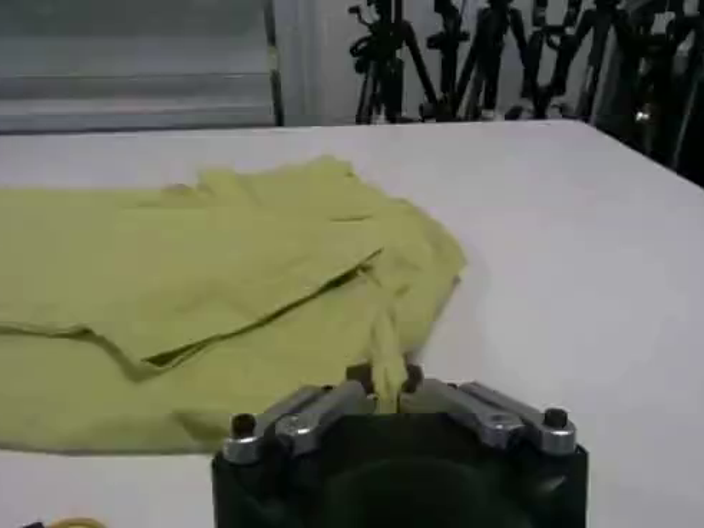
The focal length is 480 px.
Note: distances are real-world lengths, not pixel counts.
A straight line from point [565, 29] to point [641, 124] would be 368 millimetres long.
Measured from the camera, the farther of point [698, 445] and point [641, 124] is point [641, 124].
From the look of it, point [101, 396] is 224 millimetres from the camera.
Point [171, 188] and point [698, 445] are 434 millimetres apart.
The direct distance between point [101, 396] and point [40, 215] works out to 254 millimetres.
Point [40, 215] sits 407 millimetres from the camera.
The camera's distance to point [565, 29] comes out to 1240 millimetres.
